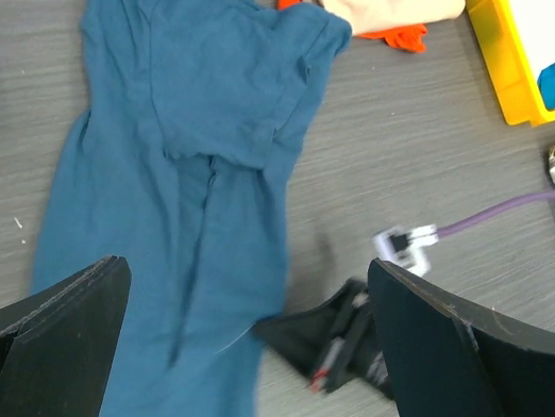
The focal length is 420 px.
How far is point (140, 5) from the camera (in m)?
0.426
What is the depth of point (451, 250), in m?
0.523
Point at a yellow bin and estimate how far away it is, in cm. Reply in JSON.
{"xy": [517, 89], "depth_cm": 55.6}
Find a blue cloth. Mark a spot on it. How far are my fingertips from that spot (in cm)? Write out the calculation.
Where the fingertips would meet: pixel (247, 263), depth ≈ 14.9 cm
Blue cloth: pixel (207, 81), depth ≈ 44.0 cm
Forward = object depth - fingertip depth = 44.0 - 14.9 = 29.1 cm
Right of the fingertips ≈ -4.9 cm
Down from the fingertips ≈ -15.6 cm
Total distance = sqrt(forward^2 + right^2 + down^2) = sqrt(29.1^2 + (-4.9)^2 + (-15.6)^2) = 33.4 cm
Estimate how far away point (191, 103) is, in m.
0.430
